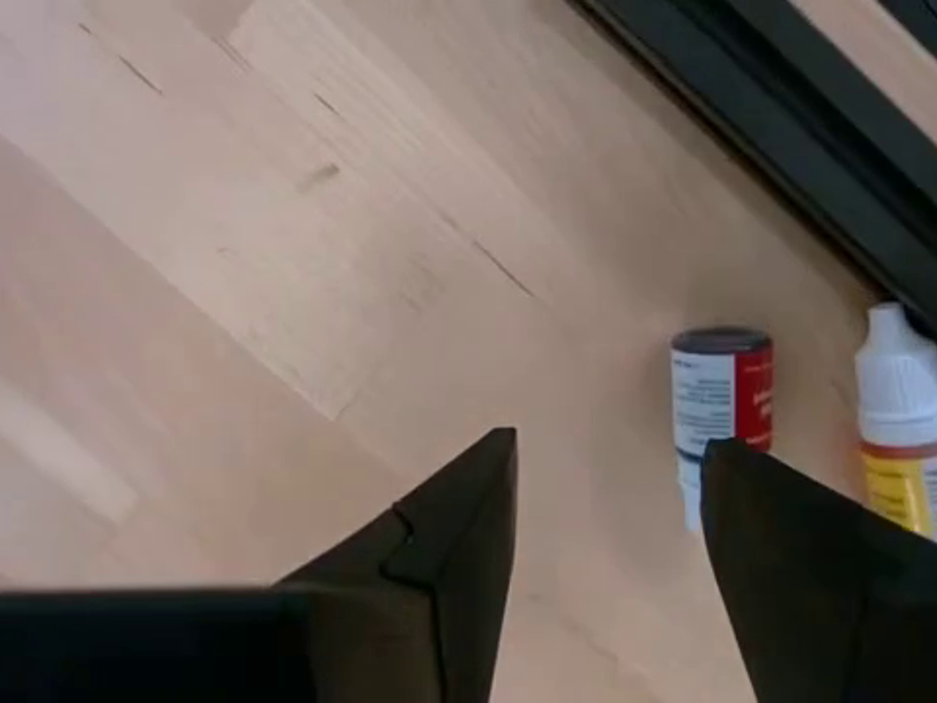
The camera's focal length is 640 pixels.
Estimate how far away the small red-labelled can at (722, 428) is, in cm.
11.5
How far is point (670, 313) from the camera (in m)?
0.13
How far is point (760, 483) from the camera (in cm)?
8.2
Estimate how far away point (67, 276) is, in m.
0.14
